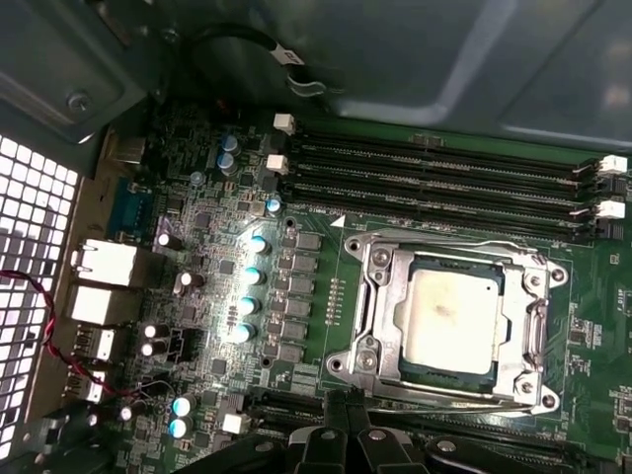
I need the actual distance from point (468,111) to point (415,322), not the on-screen one. Reply in plain English.
Answer: Around 97 millimeters.
camera to the green motherboard @ (326,295) distance pls
Reply in plain English. Not visible? Then just say None.
Answer: It's roughly 184 millimeters from the lens.
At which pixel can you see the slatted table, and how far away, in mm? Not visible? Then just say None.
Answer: None
What's the z-distance of point (604,129) from the camera? Reply in plain English.
Answer: Roughly 172 millimeters from the viewpoint.
